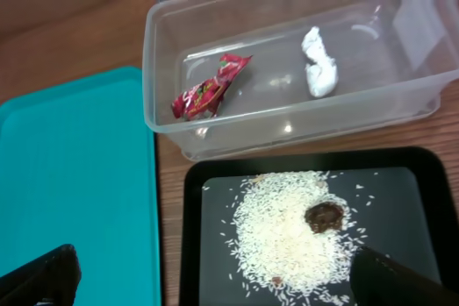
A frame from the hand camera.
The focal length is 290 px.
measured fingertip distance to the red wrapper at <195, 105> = 28.5 centimeters
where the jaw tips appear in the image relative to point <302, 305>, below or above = above
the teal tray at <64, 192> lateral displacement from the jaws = left: 22.2 centimeters
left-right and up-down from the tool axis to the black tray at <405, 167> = right: 21.6 centimeters, down: 7.3 centimeters
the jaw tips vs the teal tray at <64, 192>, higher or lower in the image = lower
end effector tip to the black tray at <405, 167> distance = 31.3 centimeters
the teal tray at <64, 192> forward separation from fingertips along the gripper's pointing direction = 28.6 centimeters
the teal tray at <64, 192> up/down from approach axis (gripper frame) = down: 15.1 centimeters
